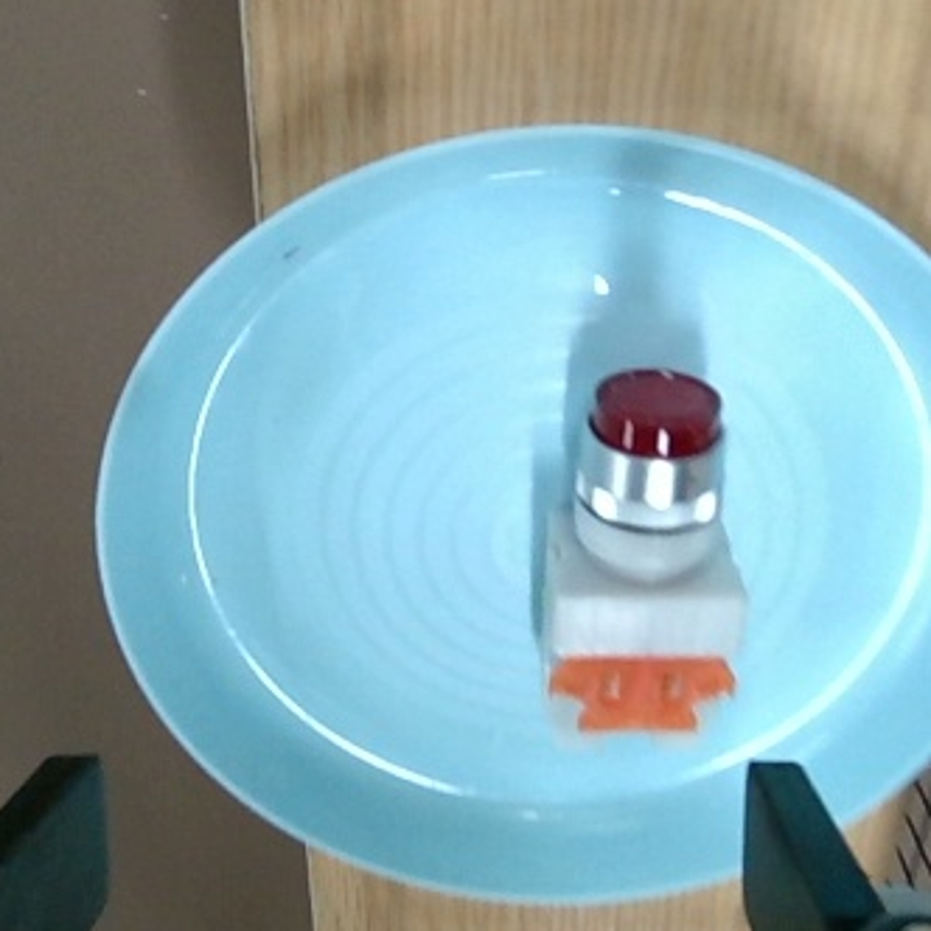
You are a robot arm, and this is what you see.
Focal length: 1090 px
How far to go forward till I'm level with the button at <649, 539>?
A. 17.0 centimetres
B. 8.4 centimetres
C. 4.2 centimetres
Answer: C.
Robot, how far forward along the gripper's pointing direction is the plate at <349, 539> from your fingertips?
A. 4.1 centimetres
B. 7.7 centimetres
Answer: B.
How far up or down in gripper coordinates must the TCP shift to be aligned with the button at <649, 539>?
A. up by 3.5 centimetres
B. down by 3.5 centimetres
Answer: A.
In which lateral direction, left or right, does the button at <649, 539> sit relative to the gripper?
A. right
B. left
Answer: A.
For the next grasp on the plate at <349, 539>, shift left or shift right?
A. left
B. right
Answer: A.
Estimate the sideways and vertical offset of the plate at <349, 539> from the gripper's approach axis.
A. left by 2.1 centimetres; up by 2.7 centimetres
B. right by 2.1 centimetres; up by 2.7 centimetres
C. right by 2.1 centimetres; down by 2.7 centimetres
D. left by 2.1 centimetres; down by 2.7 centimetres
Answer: A.
